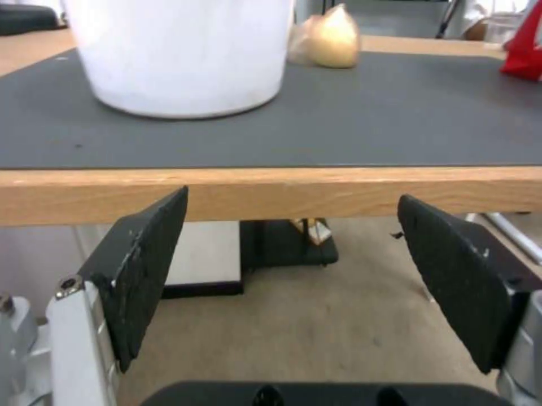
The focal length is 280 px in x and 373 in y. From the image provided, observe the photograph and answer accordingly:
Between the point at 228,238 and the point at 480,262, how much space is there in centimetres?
98.8

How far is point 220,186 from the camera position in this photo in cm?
17.3

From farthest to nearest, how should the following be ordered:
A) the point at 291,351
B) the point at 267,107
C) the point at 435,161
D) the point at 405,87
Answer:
the point at 291,351 > the point at 405,87 > the point at 267,107 > the point at 435,161

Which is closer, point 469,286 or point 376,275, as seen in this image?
point 469,286

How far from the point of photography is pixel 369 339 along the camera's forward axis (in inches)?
39.46

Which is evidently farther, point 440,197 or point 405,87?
point 405,87

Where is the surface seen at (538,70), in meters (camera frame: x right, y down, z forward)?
(0.404, -0.149, 0.407)

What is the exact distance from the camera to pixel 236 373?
904mm

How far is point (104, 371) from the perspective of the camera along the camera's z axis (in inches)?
2.47

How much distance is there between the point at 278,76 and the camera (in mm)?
271

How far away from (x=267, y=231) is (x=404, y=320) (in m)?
0.64

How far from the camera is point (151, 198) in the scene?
6.68 inches

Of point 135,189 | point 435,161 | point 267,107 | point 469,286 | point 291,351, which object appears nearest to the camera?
point 469,286

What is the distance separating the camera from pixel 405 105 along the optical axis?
0.952ft

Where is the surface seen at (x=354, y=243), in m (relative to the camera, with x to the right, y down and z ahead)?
(0.435, 0.153, 1.392)

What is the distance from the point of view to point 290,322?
1.03m

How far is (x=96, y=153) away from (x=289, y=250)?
108.3cm

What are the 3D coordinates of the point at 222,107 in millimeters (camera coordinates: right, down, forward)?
(-40, -61, 233)

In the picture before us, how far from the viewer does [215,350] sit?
0.95 m

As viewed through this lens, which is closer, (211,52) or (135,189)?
(135,189)

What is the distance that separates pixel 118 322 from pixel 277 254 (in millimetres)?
1147

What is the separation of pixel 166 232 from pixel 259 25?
165 millimetres

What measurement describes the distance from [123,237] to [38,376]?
35 mm
